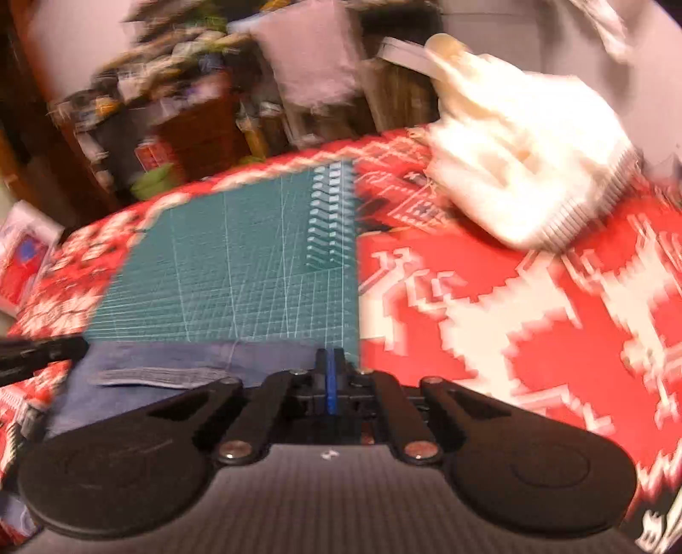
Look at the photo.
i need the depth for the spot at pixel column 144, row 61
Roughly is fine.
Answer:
52 inches
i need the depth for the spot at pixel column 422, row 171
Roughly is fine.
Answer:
12 inches
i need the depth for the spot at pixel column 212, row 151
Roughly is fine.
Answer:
63 inches
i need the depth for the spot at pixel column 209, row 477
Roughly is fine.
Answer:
2 inches
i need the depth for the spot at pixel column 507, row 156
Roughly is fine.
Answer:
7 inches
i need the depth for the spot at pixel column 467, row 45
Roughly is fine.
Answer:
39 inches
